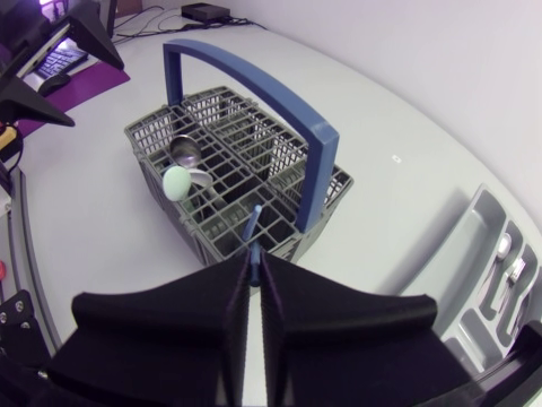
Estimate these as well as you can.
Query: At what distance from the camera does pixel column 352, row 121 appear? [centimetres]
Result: around 50.3 centimetres
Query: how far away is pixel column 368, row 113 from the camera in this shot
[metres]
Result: around 0.532 metres
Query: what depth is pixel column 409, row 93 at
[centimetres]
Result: around 59.4 centimetres
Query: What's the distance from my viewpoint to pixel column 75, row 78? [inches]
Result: around 21.4 inches
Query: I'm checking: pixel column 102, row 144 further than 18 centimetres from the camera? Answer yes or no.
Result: yes
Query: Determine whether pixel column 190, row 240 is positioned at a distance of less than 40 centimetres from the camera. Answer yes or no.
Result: yes
